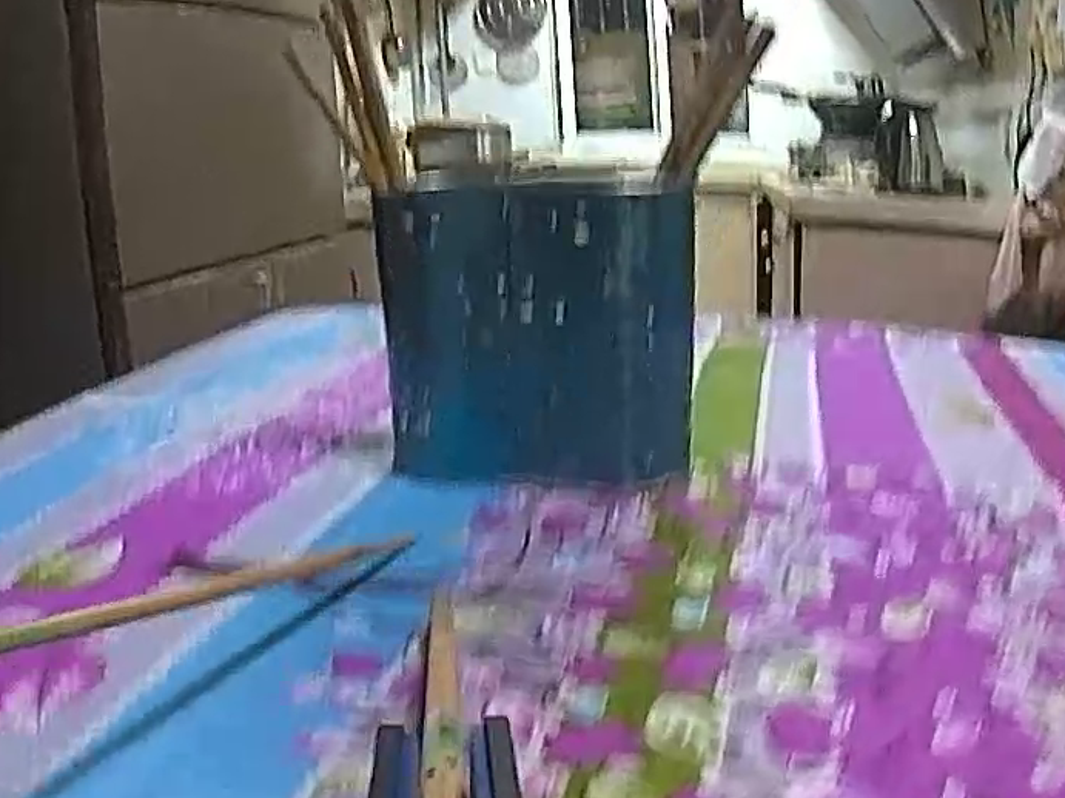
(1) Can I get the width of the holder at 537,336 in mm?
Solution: roughly 144mm
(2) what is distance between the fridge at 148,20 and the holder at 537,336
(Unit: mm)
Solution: roughly 861mm
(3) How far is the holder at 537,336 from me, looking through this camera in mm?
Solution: roughly 412mm
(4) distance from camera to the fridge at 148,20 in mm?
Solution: roughly 972mm
